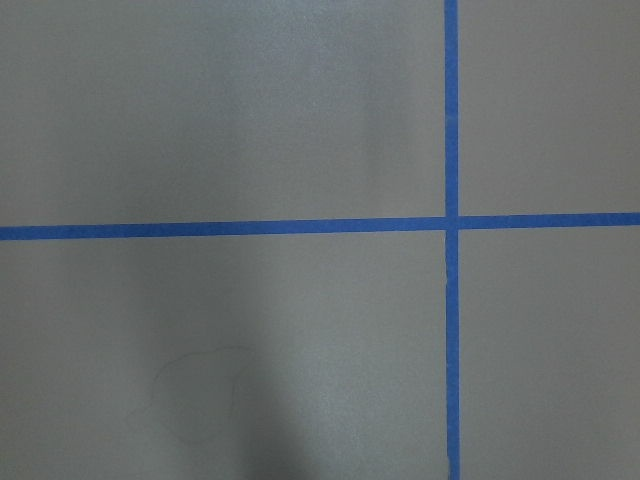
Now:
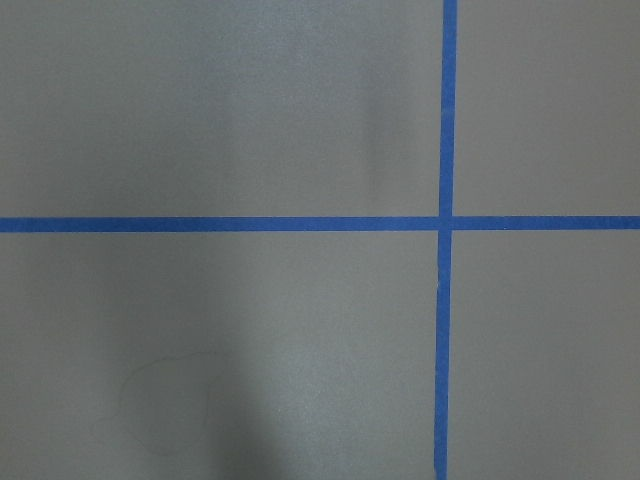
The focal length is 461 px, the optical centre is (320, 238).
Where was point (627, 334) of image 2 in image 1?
[632, 326]
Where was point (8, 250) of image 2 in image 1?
[51, 255]
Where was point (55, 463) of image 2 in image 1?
[94, 451]
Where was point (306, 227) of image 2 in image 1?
[321, 229]
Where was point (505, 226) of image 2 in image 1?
[509, 224]
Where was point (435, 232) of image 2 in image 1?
[442, 232]
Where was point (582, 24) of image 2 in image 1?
[578, 32]
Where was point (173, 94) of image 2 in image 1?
[197, 110]
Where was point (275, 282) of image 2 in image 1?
[293, 281]
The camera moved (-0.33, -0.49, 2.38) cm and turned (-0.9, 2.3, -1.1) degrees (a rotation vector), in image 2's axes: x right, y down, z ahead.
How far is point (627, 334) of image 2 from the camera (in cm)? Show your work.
Same point in image 1: (632, 326)
Lens distortion: small
With the camera's turn undone = (632, 326) rotated by (0.9, -2.3, 1.1) degrees = (603, 322)
Disparity in x = 603 − 627 = -24 px
Pixels from centre = 603 − 320 = 283 px
Depth = (focal length × move right − pixels from centre × move ahead) / disparity = (461 × (-0.33) − 283 × 2.38) / (-24) = (-152.13 − 673.54) / (-24) = -825.67 / (-24) = 34.4 cm
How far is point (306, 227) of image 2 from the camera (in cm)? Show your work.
Same point in image 1: (321, 229)
Lens distortion: small
With the camera's turn undone = (321, 229) rotated by (0.9, -2.3, 1.1) degrees = (303, 222)
Disparity in y = 222 − 227 = -5 px, too small to triangulate
Estimated depth ≈ 32.5 cm
